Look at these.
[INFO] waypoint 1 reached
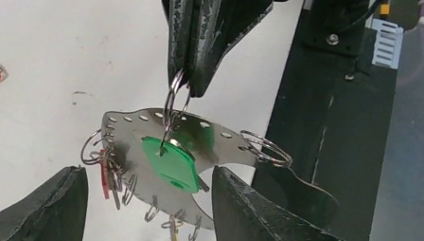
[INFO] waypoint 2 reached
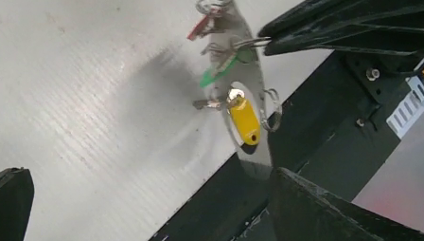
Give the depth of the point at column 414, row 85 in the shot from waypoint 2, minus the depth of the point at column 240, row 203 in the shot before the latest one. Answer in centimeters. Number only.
39.8

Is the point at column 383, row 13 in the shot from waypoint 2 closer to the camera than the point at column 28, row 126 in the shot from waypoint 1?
Yes.

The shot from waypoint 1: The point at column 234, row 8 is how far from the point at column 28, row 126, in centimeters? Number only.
38.3

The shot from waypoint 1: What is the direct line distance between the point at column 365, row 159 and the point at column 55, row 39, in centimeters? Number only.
41.4

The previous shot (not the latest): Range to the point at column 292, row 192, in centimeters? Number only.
46.2

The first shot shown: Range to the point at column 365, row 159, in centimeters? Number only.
48.3

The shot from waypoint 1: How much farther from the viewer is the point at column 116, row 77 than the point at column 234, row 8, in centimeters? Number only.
33.3

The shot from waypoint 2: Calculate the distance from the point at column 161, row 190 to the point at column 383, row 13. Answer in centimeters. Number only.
25.3

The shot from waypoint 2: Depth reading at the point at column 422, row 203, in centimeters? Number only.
49.4

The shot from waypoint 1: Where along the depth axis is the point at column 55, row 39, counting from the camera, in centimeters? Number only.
53.4

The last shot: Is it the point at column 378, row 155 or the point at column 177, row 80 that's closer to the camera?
point at column 177, row 80

